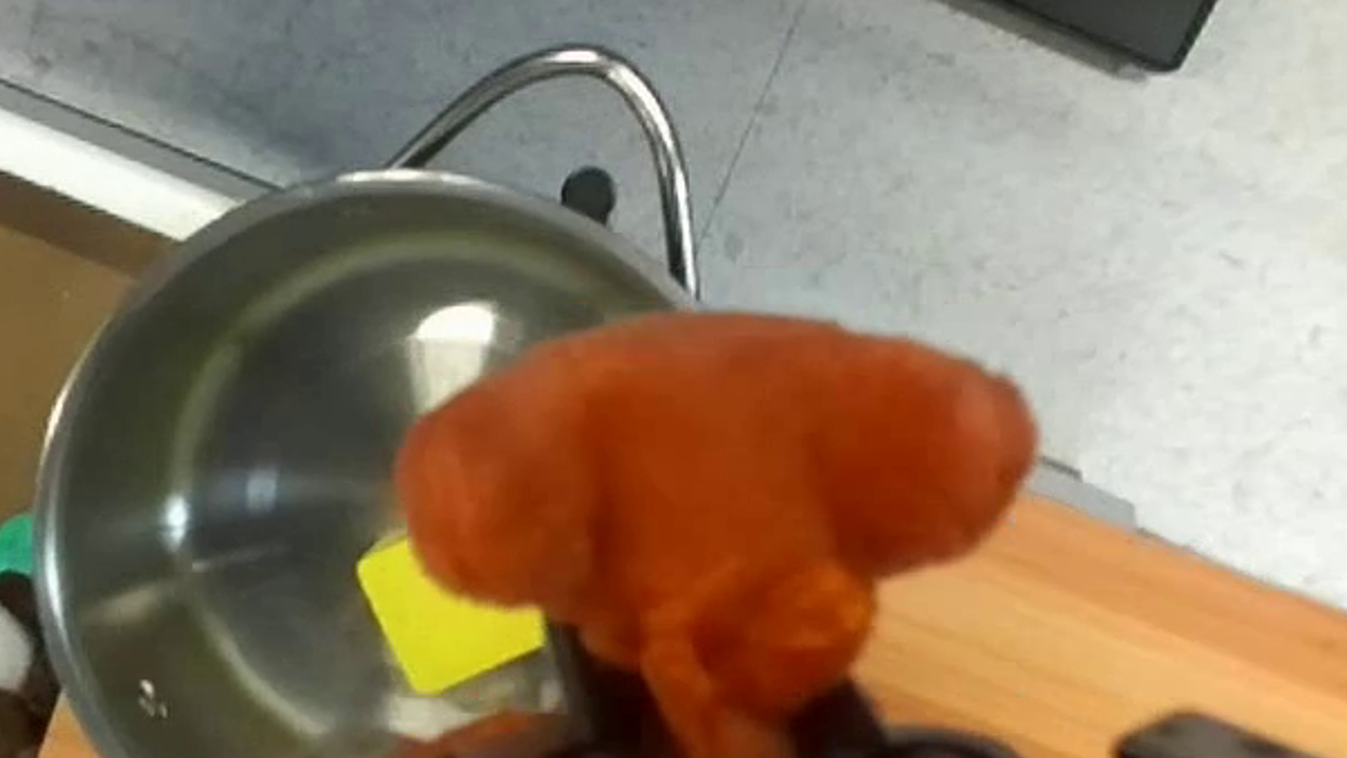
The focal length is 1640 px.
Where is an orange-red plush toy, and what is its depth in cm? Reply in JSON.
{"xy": [723, 450], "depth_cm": 14.6}
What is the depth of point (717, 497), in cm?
14.4
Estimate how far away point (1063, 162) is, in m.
0.905
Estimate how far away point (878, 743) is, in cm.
13.4
